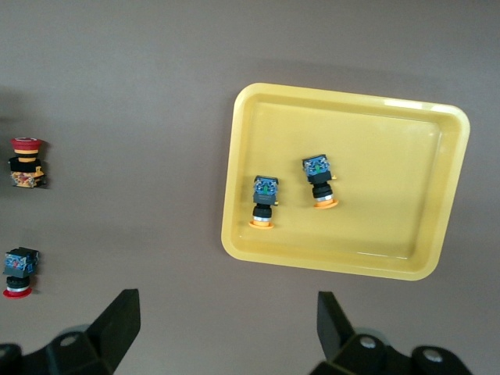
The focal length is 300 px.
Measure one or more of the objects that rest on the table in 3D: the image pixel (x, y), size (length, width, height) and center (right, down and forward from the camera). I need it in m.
- yellow plastic tray: [397, 164], [0.332, 0.265, 0.026], [0.133, -0.003, 0.455] m

